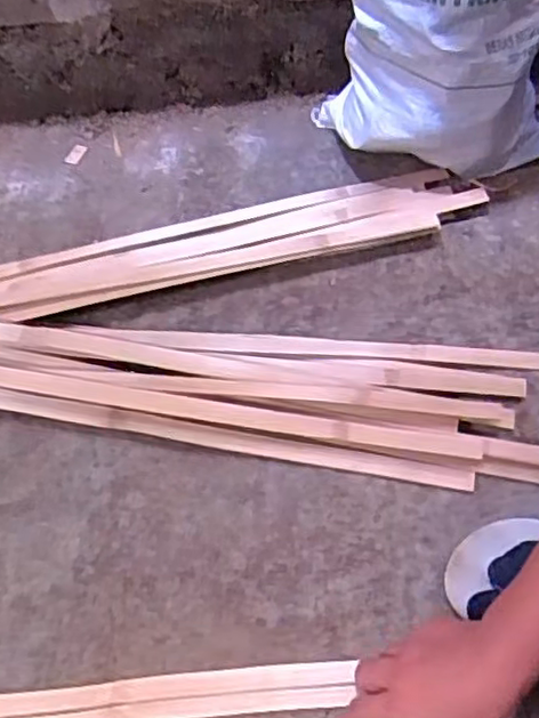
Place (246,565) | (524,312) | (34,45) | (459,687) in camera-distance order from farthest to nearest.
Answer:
(34,45) > (524,312) > (246,565) > (459,687)

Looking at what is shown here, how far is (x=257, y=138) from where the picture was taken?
1.001 metres

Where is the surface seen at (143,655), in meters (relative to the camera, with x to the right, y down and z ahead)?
(-0.109, 0.261, 0.686)

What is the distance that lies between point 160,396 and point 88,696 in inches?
10.86

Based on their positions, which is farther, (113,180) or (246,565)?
(113,180)

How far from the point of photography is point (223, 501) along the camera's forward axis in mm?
750

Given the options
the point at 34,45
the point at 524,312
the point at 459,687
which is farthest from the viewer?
the point at 34,45

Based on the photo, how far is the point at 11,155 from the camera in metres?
1.016

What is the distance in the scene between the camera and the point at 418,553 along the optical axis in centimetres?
69.5

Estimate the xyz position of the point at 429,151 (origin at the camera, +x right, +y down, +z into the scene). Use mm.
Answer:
(206, -268, 885)

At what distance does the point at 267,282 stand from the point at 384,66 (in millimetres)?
293

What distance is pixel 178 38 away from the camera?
95.6cm

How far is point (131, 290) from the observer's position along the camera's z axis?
2.789ft

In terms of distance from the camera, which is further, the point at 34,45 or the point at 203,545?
the point at 34,45

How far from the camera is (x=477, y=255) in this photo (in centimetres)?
86.2

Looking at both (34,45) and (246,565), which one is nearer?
(246,565)

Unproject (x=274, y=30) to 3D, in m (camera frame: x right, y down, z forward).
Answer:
(0.007, -0.452, 0.950)

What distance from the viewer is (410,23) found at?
2.421 feet

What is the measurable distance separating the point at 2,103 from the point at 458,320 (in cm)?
69.9

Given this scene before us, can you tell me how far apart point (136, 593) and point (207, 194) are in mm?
504

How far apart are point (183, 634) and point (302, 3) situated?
2.505ft

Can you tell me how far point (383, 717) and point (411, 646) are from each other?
5.3 centimetres

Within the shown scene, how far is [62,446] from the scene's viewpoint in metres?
0.799
